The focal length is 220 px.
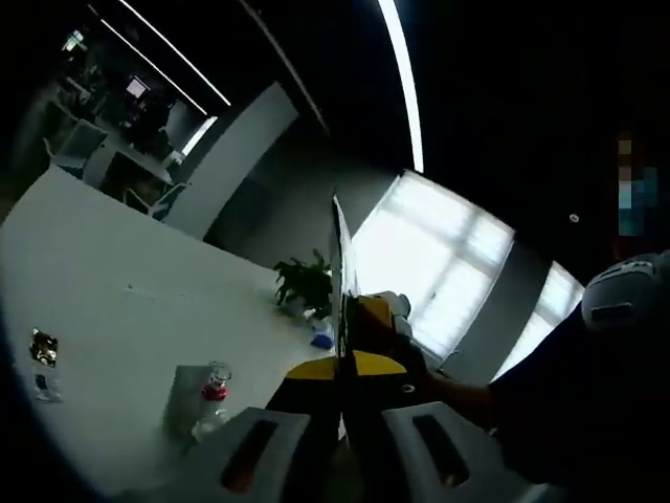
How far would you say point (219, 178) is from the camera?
2637mm

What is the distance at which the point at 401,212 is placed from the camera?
273.2 centimetres

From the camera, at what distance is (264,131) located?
2760 millimetres

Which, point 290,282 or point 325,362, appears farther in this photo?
point 290,282

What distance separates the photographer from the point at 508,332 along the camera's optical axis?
5.982ft

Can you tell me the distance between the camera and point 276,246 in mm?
3098

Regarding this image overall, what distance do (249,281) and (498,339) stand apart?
8.228ft

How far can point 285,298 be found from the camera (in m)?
1.084

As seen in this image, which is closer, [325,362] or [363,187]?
[325,362]

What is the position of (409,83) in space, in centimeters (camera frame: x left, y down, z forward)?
(-56.2, -133.6, 132.3)

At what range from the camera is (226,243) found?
11.283 ft

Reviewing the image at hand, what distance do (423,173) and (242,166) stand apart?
2.551 metres

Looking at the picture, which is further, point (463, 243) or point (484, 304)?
point (463, 243)

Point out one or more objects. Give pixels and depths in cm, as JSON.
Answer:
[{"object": "red cap", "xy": [213, 396], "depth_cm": 22.0}, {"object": "potted green plant", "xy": [305, 283], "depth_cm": 108.6}, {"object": "long ceiling light strip", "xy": [406, 79], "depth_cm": 129.7}]

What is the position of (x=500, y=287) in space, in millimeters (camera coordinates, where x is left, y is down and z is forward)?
(-1843, 414, 2010)

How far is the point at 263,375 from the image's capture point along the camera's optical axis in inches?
20.35

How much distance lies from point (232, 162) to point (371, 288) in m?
2.513

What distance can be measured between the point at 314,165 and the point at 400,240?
72.56 inches
